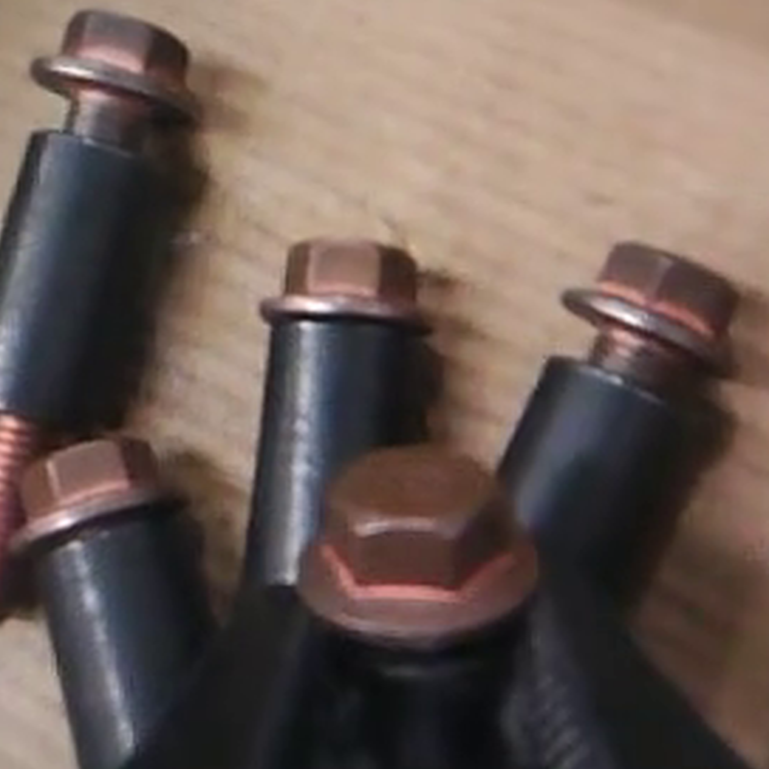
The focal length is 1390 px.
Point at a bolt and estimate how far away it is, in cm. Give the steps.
Location: (419, 558)
Edges: (324, 518), (533, 587)
Size in the image = sqrt((533 - 324)^2 + (587 - 518)^2) = 220 px
Actual size ≈ 1.7 cm
Distance = focal length * actual size / size in the image = 1390 * 1.7 / 220 = 10.7 cm
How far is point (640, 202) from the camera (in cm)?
16.5
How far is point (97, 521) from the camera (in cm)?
16.1
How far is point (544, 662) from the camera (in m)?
0.102
